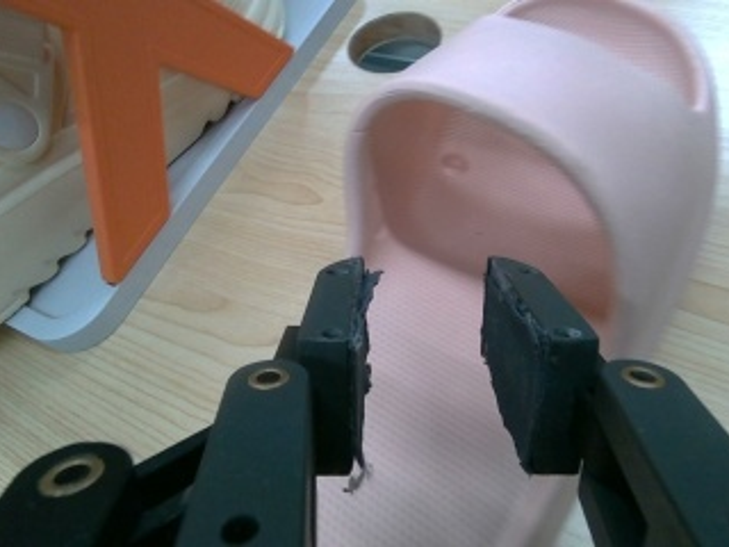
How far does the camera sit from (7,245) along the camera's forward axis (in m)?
0.189

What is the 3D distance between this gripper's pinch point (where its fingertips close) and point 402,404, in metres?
0.056

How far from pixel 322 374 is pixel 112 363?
15.5 cm

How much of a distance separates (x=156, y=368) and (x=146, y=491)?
138mm

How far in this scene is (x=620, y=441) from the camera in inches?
2.40

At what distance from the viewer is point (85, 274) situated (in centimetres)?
20.8

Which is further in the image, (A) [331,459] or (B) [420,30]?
(B) [420,30]

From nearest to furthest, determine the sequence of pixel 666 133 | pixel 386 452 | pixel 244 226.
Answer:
1. pixel 666 133
2. pixel 386 452
3. pixel 244 226

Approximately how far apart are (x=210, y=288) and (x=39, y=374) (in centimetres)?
7.5

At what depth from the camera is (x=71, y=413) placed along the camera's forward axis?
190 mm

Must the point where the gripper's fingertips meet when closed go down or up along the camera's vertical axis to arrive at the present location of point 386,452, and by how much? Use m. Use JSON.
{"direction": "down", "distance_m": 0.047}

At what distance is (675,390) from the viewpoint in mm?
65

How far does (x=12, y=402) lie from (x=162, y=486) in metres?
0.175

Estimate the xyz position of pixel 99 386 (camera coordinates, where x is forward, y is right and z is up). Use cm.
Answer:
(19.4, -10.2, -4.3)

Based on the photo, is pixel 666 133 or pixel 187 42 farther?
pixel 187 42

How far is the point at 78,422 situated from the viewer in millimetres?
188

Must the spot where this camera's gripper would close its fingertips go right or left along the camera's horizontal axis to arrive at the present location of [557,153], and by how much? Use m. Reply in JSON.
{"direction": "right", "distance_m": 0.027}

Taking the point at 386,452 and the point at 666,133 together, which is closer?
the point at 666,133

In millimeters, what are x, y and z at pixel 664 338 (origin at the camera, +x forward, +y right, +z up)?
(154, 96, -21)

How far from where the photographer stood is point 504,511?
0.131 meters

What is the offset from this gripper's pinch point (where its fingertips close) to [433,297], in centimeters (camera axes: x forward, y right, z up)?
(5.9, 1.0, -0.2)

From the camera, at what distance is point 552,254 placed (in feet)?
0.528

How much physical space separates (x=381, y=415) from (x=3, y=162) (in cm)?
16.0

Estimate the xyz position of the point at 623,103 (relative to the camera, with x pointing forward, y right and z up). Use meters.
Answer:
(0.114, 0.061, 0.040)

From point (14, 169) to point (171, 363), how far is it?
9.0 cm

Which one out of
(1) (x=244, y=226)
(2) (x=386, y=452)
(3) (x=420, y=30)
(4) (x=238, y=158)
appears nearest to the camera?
(2) (x=386, y=452)

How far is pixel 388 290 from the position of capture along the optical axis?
174 millimetres
